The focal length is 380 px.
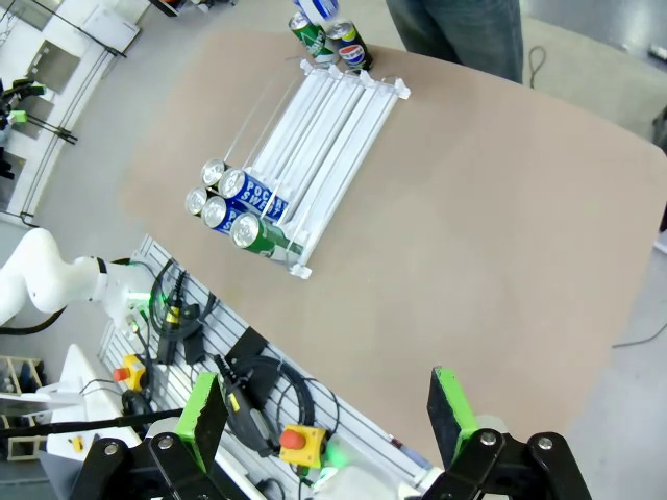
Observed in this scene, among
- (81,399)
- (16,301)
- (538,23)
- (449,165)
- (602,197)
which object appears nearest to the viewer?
(602,197)

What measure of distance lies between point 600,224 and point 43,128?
4702 mm

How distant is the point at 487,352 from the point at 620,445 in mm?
1121

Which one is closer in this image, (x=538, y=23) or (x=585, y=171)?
(x=585, y=171)

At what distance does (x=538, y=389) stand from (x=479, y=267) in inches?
7.67

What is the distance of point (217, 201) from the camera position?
56.7cm

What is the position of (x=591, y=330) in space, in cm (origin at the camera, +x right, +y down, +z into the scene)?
(35.4, 9.8, 43.2)

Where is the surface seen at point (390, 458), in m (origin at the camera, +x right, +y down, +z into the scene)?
(0.107, 0.379, 0.649)

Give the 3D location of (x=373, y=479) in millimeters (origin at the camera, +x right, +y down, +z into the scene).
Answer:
(74, 410, 622)

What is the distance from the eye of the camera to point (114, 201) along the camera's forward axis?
2557 millimetres

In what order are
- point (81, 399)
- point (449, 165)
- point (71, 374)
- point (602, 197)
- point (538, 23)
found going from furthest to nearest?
point (538, 23), point (71, 374), point (81, 399), point (449, 165), point (602, 197)

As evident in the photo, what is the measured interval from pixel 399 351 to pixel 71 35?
14.618 ft

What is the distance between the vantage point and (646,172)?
425 millimetres

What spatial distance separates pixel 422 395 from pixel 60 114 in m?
4.571

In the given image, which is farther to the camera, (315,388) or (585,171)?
(315,388)

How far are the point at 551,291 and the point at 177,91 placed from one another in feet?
3.370

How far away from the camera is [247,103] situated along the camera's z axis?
0.791 m

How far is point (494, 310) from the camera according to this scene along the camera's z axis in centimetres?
49.8

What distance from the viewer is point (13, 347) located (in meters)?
3.353

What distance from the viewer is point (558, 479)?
7.3 centimetres

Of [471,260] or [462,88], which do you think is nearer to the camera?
[471,260]

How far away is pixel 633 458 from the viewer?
3.083 feet

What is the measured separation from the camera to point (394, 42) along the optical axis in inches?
67.95
